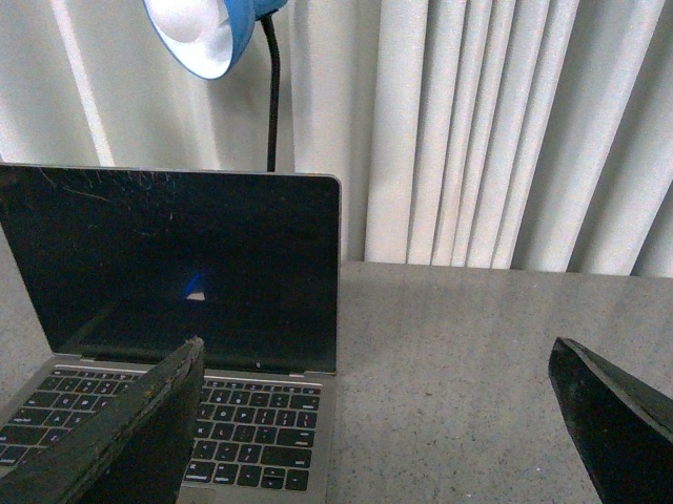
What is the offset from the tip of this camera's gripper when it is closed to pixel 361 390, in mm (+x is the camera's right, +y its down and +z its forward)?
(16, 111, 318)

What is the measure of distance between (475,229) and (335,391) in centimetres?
31.7

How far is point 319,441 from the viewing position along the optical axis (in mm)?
359

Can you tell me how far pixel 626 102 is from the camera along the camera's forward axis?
483mm

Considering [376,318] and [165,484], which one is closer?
[165,484]

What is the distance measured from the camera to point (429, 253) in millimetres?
613

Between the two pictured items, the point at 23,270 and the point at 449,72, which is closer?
the point at 23,270

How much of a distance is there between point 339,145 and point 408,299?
0.719 feet

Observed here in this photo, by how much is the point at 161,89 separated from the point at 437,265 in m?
0.458

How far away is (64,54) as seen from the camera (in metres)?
0.536

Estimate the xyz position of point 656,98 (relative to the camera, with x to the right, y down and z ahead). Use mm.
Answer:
(383, -191, 498)

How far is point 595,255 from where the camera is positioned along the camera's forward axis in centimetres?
62.0

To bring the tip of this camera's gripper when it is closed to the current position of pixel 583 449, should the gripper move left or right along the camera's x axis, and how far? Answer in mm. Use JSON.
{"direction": "right", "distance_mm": 45}

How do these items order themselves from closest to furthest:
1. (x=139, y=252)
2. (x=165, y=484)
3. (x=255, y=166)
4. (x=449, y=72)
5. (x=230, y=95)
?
(x=165, y=484) < (x=139, y=252) < (x=449, y=72) < (x=230, y=95) < (x=255, y=166)

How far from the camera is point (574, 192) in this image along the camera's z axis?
560 millimetres

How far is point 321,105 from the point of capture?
1.641ft

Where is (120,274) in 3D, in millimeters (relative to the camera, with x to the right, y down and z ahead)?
(-198, 16, 381)

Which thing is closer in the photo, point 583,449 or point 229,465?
point 583,449

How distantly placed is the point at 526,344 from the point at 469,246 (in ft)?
0.575

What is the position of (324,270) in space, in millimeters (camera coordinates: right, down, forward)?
(-11, 11, 361)

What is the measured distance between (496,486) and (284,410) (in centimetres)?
19.0

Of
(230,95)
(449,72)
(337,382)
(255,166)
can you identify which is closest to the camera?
(337,382)

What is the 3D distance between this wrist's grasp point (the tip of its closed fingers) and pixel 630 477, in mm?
55

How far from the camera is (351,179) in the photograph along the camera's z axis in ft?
1.914

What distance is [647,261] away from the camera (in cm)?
61.5

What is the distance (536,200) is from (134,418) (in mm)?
631

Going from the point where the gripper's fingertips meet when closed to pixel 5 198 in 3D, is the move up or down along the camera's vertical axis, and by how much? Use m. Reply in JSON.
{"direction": "up", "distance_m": 0.071}
